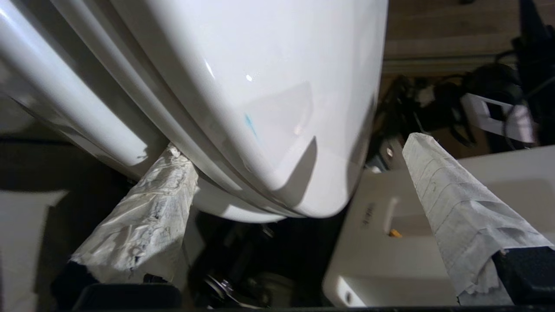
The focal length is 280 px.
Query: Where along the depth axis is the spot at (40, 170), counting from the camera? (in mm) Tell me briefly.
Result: The spot at (40, 170) sits 426mm from the camera.
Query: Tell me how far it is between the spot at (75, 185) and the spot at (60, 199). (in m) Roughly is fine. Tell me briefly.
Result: A straight line from the spot at (75, 185) to the spot at (60, 199) would be 0.03m long.
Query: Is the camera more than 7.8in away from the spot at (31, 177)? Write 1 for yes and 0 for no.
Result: 1
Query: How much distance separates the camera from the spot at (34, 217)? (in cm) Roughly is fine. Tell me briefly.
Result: From where the picture was taken, the spot at (34, 217) is about 41cm away.
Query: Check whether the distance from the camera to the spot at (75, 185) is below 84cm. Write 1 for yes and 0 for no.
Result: 1
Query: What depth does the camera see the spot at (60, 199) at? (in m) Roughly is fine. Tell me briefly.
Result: The spot at (60, 199) is at a depth of 0.44m.
